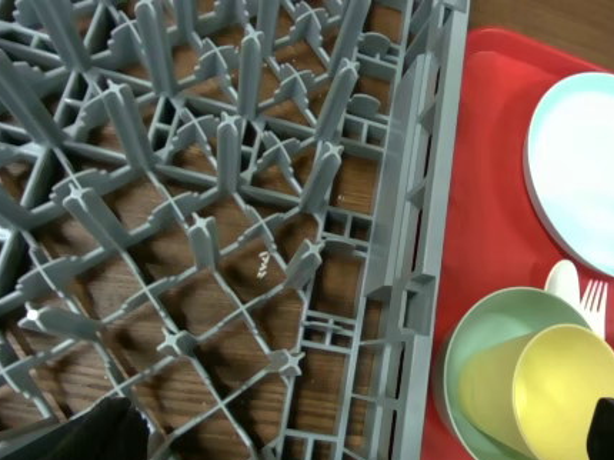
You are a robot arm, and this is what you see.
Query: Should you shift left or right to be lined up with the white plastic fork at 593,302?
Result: right
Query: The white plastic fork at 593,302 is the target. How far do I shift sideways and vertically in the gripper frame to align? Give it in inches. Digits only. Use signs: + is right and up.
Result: 6.9, -4.6
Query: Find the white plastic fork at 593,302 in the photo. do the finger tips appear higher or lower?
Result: lower
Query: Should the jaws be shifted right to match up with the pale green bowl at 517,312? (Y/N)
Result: Y
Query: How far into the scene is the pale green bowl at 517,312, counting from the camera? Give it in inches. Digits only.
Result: 12.2
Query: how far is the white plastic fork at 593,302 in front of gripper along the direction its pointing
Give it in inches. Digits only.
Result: 9.4
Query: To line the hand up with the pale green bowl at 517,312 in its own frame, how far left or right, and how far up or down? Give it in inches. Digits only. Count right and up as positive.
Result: 4.0, -3.8
